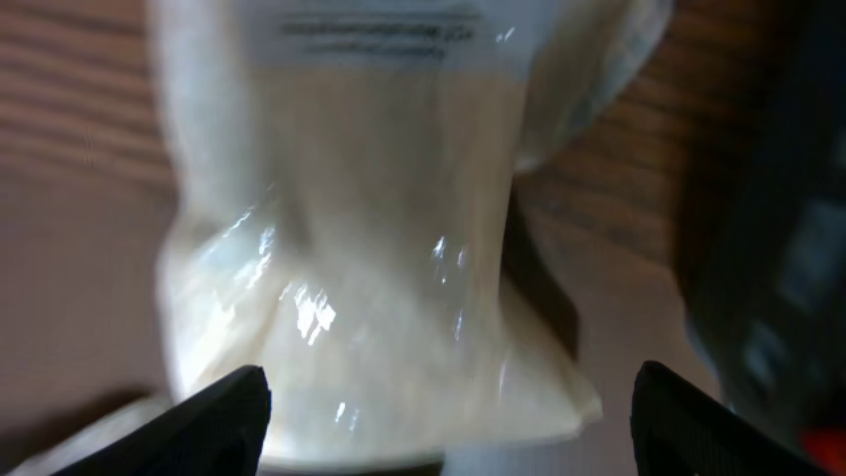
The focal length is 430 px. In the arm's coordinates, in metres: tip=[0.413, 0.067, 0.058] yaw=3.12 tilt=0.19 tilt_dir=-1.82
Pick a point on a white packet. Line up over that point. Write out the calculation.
White packet: pixel (345, 103)
Going straight down, the gripper lands at: (419, 337)
Gap right in the image ≈ -0.017 m
Gap up in the image ≈ 0.061 m
Image right, in the arm's axes = (cos(yaw), sin(yaw)) = (cos(3.12), sin(3.12)) = (-1.000, 0.022)
Image up, in the arm's axes = (-sin(yaw), cos(yaw)) = (-0.022, -1.000)
Move = gap right × image right + gap up × image up = -0.017 × (-1.000, 0.022) + 0.061 × (-0.022, -1.000) = (0.016, -0.061) m
Goal = tip + move = (0.413, 0.067) + (0.016, -0.061) = (0.429, 0.006) m
Length of the move = √(0.016² + (-0.061)²) = 0.063 m
Lined up already (within 0.02 m)? 0.063 ≥ 0.02, so no
